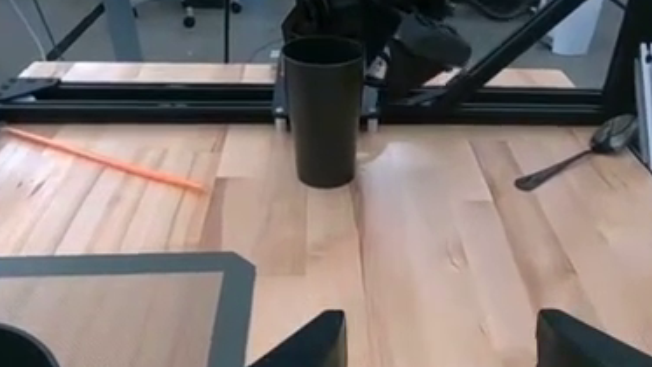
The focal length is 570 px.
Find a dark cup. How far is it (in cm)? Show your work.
Pixel: (329, 119)
Endpoints: (323, 37), (323, 187)
Span in the image = 187 − 37 = 150 px
Actual span ≈ 14.5 cm
Depth = focal length × actual span / span in the image = 570 × 14.5 / 150 = 55.1 cm
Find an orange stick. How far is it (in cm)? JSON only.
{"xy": [154, 175], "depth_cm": 56.2}
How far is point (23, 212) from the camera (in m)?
0.51
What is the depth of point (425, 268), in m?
0.48
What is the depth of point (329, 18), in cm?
55.0
